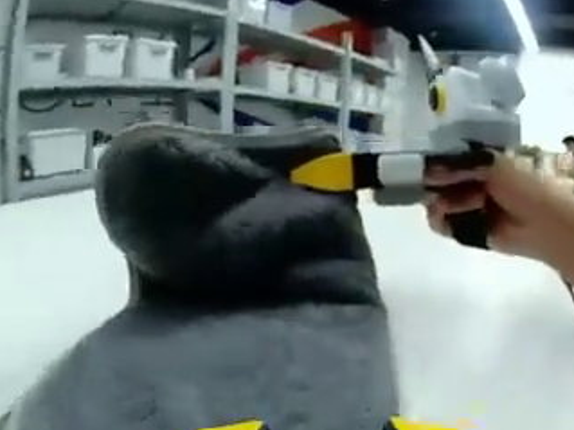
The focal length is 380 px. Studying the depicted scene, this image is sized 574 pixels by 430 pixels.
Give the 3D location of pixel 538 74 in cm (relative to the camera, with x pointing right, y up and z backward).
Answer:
(378.4, 229.6, -469.7)

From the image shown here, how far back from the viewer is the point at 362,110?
170.02 inches

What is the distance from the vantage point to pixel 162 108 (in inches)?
115.20

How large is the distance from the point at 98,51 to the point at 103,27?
2.374 feet

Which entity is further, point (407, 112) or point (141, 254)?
point (407, 112)

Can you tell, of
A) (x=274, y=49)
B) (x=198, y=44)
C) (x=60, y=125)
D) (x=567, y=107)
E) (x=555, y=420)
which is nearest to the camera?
(x=555, y=420)

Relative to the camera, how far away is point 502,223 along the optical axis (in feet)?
0.865

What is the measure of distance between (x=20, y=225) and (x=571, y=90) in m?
6.287

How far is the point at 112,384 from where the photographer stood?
16.1cm

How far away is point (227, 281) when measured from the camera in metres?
0.258

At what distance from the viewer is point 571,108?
4.378 metres

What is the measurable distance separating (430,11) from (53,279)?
17.493ft

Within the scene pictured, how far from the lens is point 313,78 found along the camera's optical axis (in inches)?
136.09

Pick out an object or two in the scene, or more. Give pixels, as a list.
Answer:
- grey towel (224, 346)
- shelves (188, 76)

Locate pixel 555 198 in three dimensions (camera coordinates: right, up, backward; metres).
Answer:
(0.199, 0.017, -0.236)

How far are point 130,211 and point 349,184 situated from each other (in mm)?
153

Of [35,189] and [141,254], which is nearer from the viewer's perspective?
[141,254]

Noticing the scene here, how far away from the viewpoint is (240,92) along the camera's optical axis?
113.58 inches
